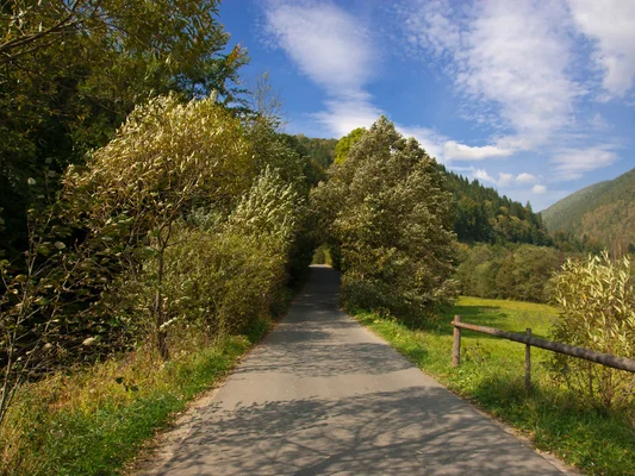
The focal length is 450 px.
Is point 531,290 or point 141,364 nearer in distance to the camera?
point 141,364

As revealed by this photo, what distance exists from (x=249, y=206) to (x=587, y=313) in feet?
34.8

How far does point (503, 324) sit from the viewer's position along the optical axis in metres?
30.1

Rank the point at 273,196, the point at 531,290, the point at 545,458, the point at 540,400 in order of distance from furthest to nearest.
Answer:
the point at 531,290 > the point at 273,196 > the point at 540,400 > the point at 545,458

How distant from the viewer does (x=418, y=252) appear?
886 inches

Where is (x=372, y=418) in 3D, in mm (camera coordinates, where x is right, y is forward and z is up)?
(654, 5359, -2148)

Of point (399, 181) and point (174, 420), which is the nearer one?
point (174, 420)

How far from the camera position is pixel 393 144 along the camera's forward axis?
2624cm

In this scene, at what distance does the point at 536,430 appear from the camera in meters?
4.72

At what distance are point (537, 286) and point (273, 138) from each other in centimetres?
5342

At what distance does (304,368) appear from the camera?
28.3 ft

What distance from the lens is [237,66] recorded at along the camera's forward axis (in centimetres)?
2433

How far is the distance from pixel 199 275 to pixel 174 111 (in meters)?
3.57

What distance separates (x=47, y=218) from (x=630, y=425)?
605 cm

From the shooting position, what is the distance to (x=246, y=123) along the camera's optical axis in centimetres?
2467

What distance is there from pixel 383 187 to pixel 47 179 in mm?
19824

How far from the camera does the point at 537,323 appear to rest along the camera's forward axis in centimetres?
3247

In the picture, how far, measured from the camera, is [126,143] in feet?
26.3

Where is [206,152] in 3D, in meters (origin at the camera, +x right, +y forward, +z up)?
(-2.08, 8.55, 1.60)

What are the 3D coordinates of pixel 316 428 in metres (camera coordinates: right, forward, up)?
(-0.01, 4.97, -2.10)

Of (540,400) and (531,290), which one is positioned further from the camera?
(531,290)

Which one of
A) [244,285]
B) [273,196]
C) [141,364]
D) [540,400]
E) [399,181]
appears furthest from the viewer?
[399,181]

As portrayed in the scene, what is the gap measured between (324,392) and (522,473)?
3.33 m
